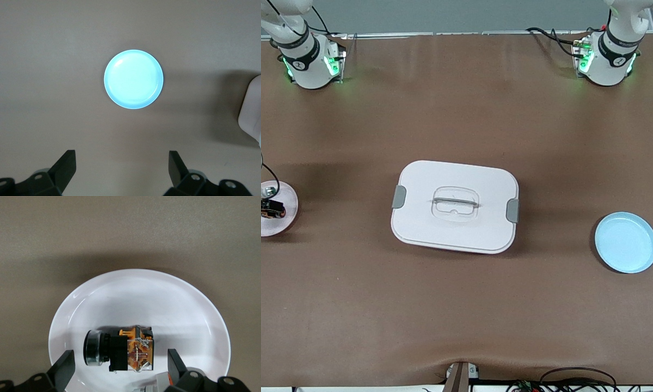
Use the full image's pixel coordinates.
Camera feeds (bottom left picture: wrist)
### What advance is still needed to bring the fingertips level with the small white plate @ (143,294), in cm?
about 0.8 cm

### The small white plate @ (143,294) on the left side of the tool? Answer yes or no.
no

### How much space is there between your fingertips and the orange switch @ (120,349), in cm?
about 1.1 cm

